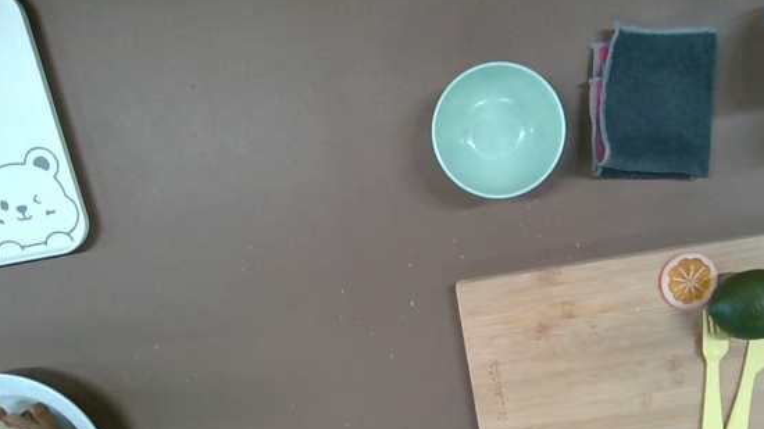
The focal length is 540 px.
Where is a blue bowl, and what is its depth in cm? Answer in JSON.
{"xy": [499, 120], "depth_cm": 51.8}
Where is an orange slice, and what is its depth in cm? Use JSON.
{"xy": [689, 274], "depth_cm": 53.7}
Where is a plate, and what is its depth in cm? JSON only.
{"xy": [17, 392], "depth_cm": 57.6}
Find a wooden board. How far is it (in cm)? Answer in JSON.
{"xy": [582, 357], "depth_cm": 55.9}
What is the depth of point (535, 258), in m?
0.556
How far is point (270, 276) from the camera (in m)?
0.569
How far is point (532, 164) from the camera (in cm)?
50.5
